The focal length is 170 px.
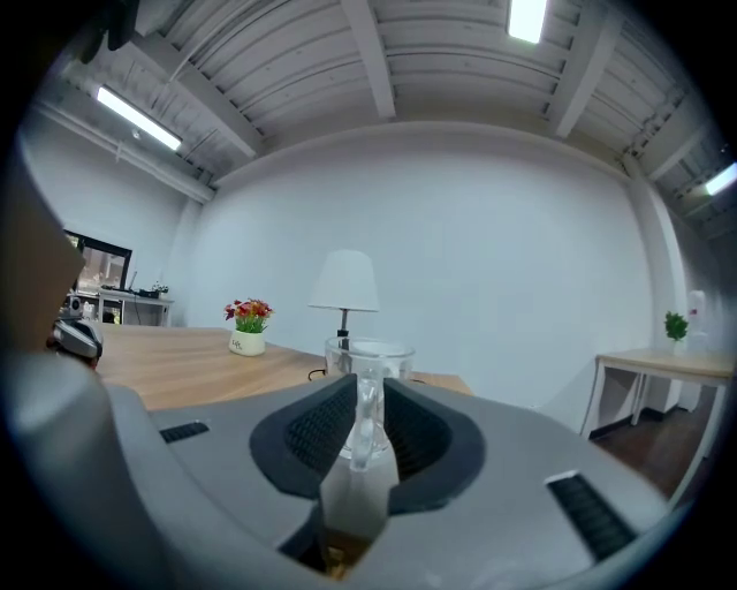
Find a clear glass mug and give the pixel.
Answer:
(371, 358)

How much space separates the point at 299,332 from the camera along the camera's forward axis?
1268 mm

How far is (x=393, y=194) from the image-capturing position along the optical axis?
1.213 m

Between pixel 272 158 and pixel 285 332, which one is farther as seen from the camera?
pixel 272 158

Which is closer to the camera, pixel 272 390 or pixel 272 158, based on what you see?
pixel 272 390

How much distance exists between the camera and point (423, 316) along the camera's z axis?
1.044m

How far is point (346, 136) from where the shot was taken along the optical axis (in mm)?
1388

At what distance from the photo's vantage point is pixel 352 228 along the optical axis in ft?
4.142

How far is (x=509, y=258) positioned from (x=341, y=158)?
1.646 m

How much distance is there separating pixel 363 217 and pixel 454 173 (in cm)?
79.8

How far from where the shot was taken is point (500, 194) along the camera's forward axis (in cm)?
100.6

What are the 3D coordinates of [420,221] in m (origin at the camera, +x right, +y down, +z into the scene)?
(0.355, -0.477, 1.130)

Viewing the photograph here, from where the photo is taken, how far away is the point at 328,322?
1.217 metres

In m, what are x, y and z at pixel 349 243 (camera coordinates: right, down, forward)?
(-0.151, -0.348, 1.257)

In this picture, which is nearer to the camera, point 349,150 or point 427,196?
point 427,196

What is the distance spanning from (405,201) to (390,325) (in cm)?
89.8

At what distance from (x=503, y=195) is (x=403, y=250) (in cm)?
89.3

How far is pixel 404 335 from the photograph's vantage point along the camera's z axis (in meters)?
1.058
